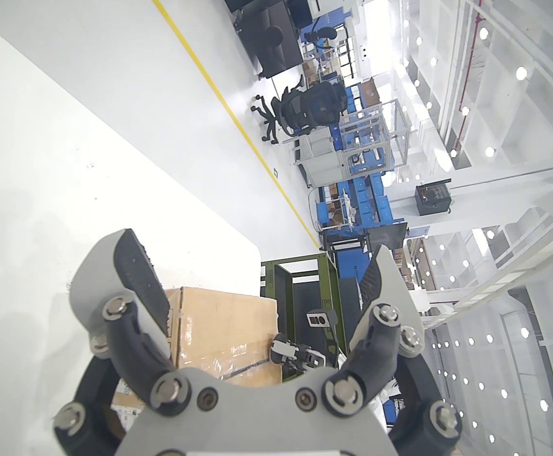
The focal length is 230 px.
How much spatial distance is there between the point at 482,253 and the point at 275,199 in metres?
4.637

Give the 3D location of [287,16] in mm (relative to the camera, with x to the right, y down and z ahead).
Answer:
(138, -2603, 2825)

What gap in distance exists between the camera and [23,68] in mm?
272

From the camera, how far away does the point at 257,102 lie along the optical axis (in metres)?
3.151

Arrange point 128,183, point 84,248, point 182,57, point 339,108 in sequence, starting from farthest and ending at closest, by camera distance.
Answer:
1. point 339,108
2. point 182,57
3. point 128,183
4. point 84,248

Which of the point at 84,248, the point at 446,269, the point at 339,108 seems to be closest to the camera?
the point at 84,248

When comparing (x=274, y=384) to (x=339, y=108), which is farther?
(x=339, y=108)

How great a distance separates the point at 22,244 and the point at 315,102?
118.63 inches

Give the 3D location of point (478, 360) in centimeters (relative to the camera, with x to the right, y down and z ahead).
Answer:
(445.7, 289.5, 492.7)

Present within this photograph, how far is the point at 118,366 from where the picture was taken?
62mm

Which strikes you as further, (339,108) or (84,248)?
(339,108)

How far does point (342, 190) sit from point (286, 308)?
4.218m

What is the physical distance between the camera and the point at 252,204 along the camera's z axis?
2476mm

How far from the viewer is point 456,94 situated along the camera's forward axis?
16.089 ft

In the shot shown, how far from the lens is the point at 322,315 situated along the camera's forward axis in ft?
1.670

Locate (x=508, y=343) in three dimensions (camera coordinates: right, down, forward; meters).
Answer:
(4.533, 2.229, 4.325)

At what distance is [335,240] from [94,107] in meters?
4.811

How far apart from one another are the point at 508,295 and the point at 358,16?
567.0 centimetres

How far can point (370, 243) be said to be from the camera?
4.628 meters

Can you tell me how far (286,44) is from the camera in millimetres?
3067

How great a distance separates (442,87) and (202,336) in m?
6.978

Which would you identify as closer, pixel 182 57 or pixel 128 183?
pixel 128 183

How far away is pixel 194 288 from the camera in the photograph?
29.3 centimetres
